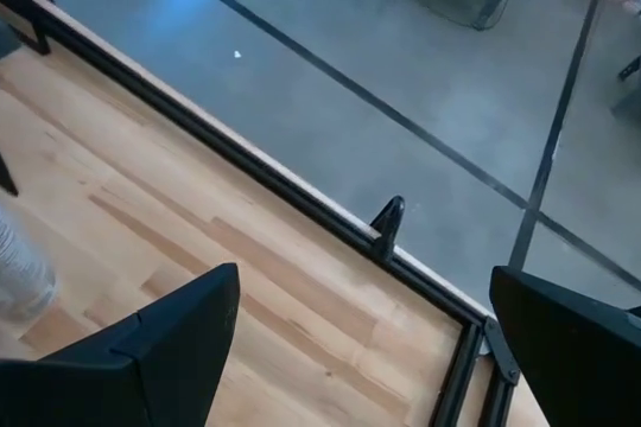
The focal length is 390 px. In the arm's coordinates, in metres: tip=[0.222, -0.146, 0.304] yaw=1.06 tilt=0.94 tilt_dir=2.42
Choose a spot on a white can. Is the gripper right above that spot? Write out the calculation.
White can: at (2, 273)
Going straight down, the gripper lands at: (256, 395)
Error right in the image ≈ -0.197 m
Error up in the image ≈ 0.061 m
Image right, in the arm's axes = (cos(yaw), sin(yaw)) = (cos(1.06), sin(1.06)) = (0.489, 0.872)
Image up, in the arm's axes = (-sin(yaw), cos(yaw)) = (-0.872, 0.489)
Move = error right · image right + error up · image up = -0.197 · (0.489, 0.872) + 0.061 · (-0.872, 0.489) = (-0.150, -0.142) m
Target = tip + move = (0.222, -0.146) + (-0.150, -0.142) = (0.072, -0.288) m
Distance to move = √((-0.150)² + (-0.142)²) = 0.207 m
Lined up (within 0.02 m)? 0.207 ≥ 0.02, so no
